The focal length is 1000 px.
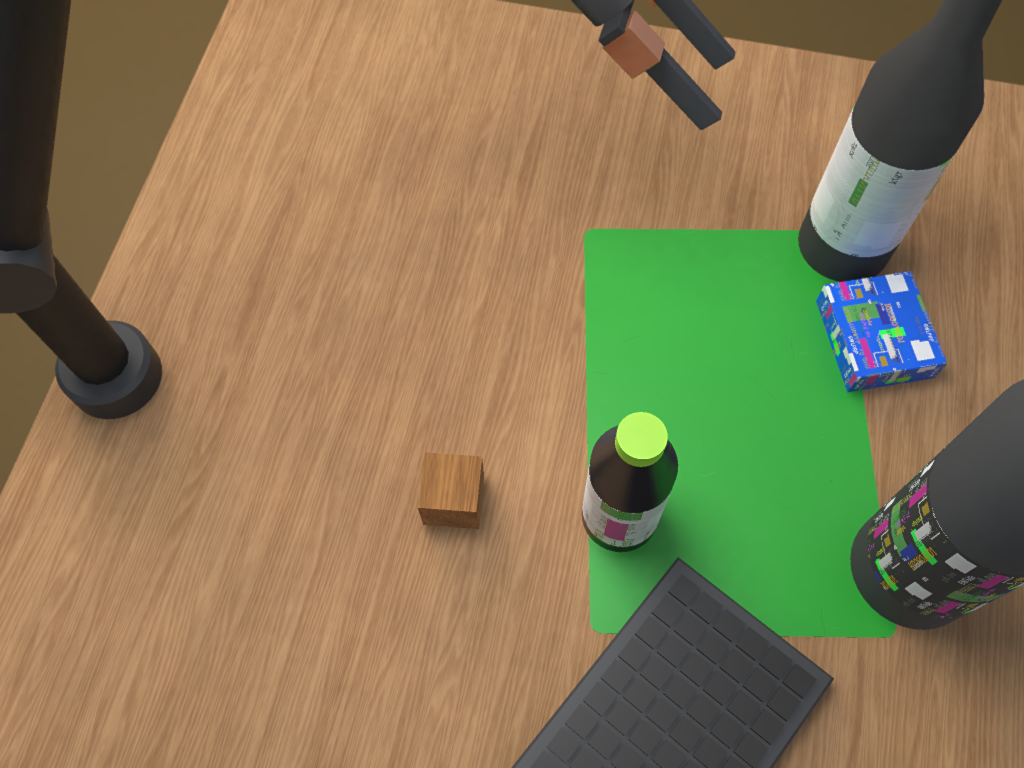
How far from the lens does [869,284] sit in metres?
0.782

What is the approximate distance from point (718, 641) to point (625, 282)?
296mm

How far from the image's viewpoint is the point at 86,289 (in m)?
1.917

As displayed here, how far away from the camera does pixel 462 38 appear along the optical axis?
0.929 metres

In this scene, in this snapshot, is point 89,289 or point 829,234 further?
point 89,289

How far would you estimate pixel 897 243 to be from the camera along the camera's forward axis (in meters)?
0.776

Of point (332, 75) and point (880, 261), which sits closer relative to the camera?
point (880, 261)

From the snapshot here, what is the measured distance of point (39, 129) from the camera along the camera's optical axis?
515 millimetres

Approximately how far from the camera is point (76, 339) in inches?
27.09

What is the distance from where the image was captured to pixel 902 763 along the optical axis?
66.2 centimetres

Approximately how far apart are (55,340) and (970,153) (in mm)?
752

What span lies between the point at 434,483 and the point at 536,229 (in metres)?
0.253

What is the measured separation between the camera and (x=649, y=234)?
836mm

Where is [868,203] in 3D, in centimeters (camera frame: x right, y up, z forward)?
(25.7, 13.0, 72.0)

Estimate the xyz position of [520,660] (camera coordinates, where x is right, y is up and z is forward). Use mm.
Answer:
(6, -192, 693)

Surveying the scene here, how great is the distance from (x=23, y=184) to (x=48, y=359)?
56.74 inches

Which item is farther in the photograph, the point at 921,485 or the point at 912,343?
the point at 912,343
